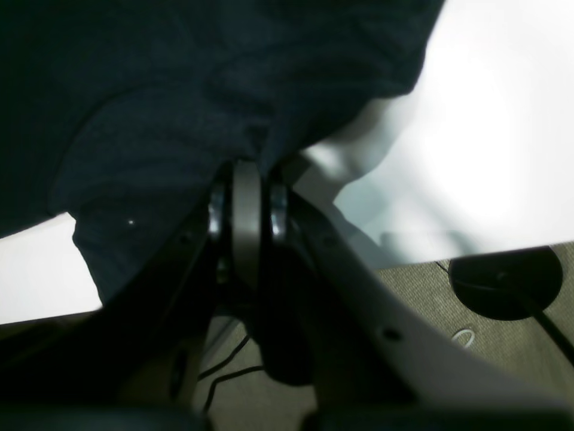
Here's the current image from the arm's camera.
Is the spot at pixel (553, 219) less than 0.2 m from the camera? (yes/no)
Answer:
yes
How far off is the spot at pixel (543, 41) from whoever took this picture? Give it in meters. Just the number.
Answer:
0.139
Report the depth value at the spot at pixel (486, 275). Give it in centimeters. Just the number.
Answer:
85.1
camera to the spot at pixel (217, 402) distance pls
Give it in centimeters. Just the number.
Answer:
119.1
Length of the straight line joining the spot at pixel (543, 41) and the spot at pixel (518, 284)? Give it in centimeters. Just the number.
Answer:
86.4
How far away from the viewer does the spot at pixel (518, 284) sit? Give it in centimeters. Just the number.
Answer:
83.8
